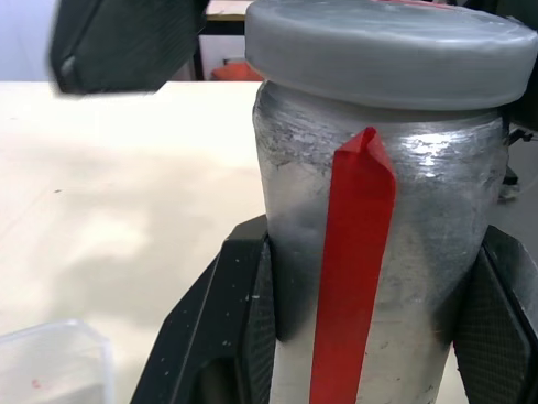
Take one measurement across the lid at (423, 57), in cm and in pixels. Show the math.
Physical size ≈ 4.3 cm
Edge pixels: (246, 33), (530, 73)
Size in the image = √((530 − 246)² + (73 − 33)²) = 287 px
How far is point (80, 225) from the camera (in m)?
0.357
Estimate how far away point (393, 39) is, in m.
0.056
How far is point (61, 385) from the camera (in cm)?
23.7
